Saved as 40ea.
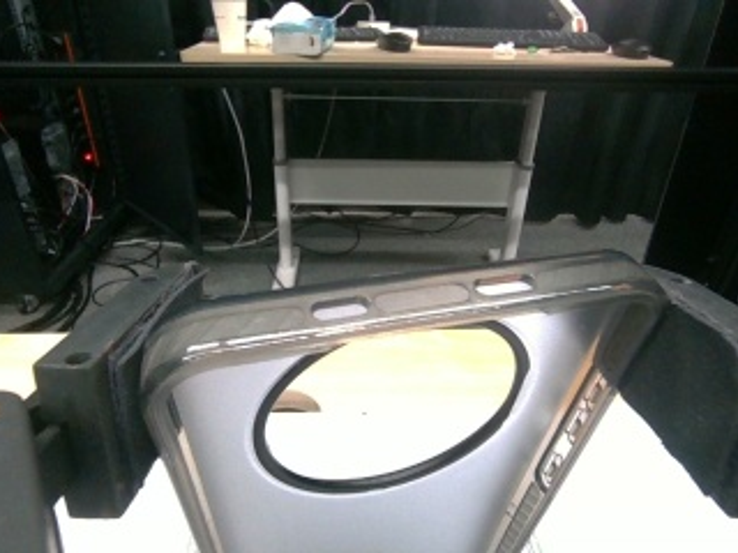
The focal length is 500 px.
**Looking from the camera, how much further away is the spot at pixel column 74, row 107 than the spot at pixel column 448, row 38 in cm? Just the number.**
52

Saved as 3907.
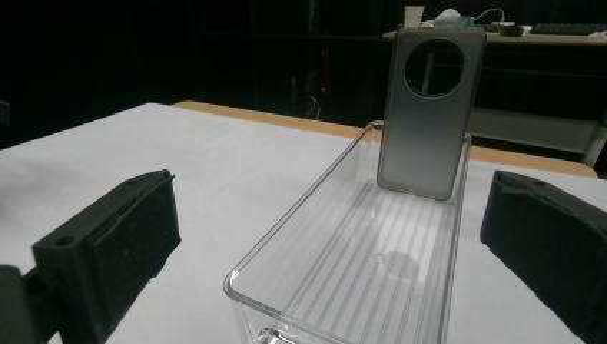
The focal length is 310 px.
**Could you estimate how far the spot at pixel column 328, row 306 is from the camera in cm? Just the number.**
22

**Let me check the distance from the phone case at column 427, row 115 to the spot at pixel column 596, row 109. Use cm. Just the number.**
157

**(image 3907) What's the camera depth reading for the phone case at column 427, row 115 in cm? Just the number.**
31

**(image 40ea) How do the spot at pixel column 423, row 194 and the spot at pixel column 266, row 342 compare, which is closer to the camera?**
spot at pixel column 266, row 342

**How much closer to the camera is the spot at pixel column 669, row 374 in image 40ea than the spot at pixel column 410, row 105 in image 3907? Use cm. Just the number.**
22

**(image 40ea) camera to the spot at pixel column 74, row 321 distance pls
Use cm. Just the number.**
145

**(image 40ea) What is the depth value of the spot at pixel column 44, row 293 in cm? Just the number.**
143

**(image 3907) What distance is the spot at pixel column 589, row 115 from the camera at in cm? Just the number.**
137

